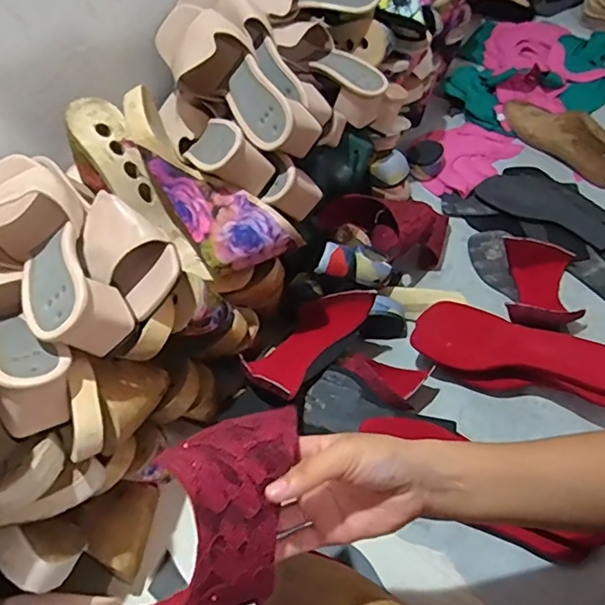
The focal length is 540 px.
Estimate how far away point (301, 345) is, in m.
0.57
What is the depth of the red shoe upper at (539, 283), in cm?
69.5
